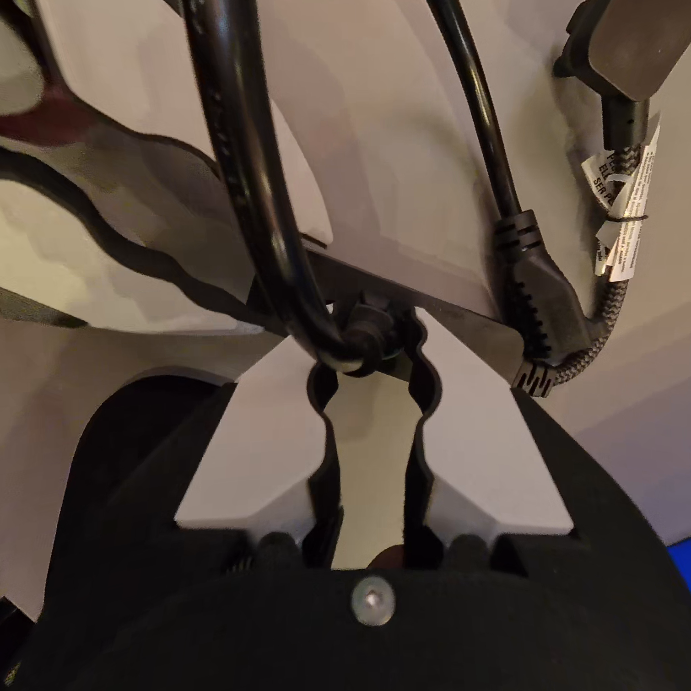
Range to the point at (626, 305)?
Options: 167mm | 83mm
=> 167mm
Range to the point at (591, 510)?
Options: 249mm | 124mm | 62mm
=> 62mm
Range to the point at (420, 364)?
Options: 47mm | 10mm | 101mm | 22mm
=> 101mm
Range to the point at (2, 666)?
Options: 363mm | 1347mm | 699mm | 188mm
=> 363mm
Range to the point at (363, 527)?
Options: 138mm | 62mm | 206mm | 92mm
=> 206mm
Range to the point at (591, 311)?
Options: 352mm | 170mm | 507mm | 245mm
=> 170mm
